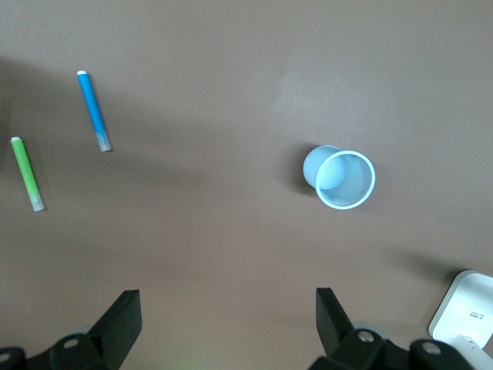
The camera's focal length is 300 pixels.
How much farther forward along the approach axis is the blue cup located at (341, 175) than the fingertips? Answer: about 36.5 centimetres
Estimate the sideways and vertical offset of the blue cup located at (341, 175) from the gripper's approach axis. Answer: right: 17.8 centimetres; up: 3.7 centimetres
